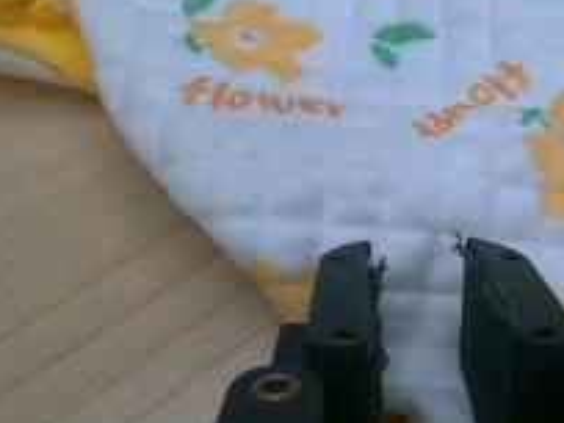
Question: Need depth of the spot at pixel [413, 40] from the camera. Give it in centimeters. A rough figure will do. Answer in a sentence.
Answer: The estimated depth of the spot at pixel [413, 40] from the camera is 13cm.

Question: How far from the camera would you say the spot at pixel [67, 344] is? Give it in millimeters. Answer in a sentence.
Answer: The distance from the camera to the spot at pixel [67, 344] is 121mm.

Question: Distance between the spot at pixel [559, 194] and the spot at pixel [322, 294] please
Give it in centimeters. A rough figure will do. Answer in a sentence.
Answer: A straight line from the spot at pixel [559, 194] to the spot at pixel [322, 294] would be 5cm long.

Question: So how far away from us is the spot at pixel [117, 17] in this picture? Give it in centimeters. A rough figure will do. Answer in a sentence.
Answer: The spot at pixel [117, 17] sits 13cm from the camera.

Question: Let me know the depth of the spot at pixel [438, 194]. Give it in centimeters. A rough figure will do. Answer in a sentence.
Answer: The estimated depth of the spot at pixel [438, 194] from the camera is 10cm.

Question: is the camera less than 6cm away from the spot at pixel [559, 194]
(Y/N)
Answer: N

